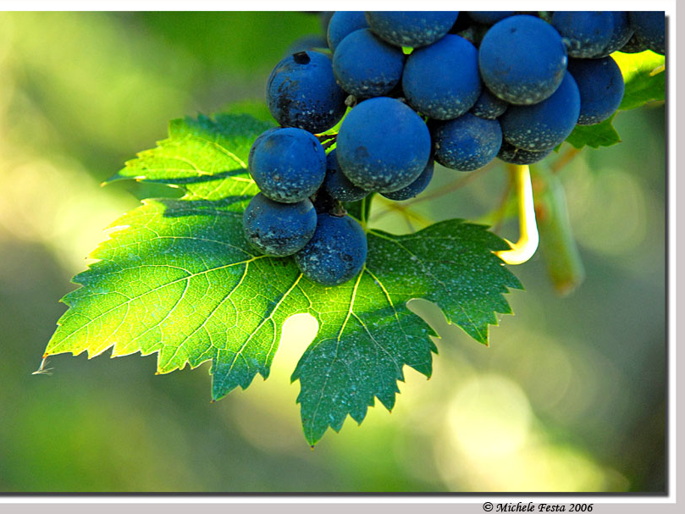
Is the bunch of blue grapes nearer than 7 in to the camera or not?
Yes.
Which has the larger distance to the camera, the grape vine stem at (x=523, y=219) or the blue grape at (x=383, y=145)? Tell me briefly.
Looks like the grape vine stem.
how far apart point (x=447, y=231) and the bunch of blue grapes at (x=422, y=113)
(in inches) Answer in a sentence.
The distance is about 1.7 in.
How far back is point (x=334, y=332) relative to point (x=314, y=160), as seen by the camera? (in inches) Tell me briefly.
0.8 in behind.
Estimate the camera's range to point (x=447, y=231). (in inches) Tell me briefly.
Somewhere near 6.7 in.
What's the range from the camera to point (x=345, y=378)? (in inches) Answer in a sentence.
It's roughly 5.9 in from the lens.
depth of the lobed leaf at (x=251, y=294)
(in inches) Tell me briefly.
About 6.1 in from the camera.
